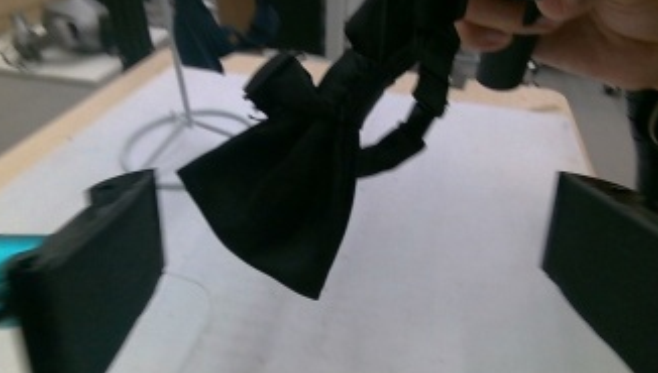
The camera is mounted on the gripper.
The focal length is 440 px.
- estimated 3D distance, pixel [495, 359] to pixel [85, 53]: 96.6 inches
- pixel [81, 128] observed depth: 18.2 inches
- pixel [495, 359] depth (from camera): 10.4 inches
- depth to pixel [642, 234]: 2.8 inches
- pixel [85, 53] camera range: 85.0 inches
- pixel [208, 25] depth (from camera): 11.1 inches
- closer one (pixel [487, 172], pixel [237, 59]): Pixel [487, 172]
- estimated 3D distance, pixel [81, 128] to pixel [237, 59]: 9.4 inches
